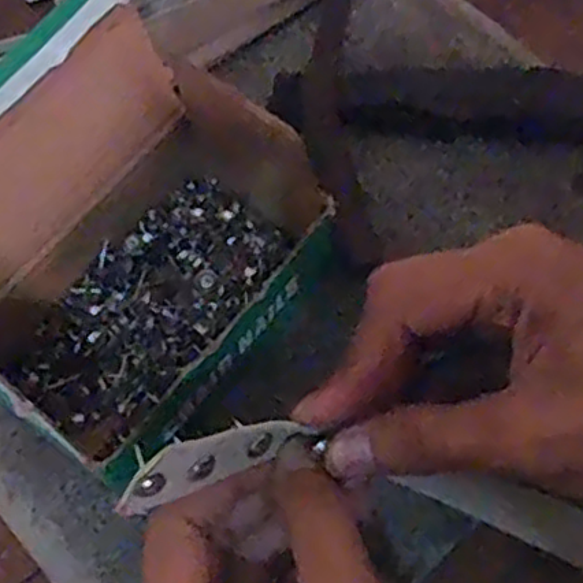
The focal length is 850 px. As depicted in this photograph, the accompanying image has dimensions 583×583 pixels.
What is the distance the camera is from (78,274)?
31.9 cm

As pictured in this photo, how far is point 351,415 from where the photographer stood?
0.241 m

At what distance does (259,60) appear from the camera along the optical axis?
38.4 cm

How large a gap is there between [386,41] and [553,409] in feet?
0.729

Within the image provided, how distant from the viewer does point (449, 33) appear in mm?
388

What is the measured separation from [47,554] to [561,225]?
0.237 m

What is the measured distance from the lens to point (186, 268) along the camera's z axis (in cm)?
32.8

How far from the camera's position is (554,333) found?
0.225 meters

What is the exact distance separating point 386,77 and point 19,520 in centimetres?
23.7

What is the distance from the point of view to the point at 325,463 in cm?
24.9

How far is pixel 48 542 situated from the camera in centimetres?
30.0

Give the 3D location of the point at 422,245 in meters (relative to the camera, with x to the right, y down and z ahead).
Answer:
(0.053, -0.019, 0.345)

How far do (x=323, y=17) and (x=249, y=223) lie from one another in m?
0.120

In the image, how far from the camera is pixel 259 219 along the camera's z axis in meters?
0.337

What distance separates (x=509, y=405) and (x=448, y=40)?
0.214 m

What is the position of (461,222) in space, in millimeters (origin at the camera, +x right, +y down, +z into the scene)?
(70, -28, 349)

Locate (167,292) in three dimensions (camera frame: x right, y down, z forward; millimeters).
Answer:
(-47, 0, 324)
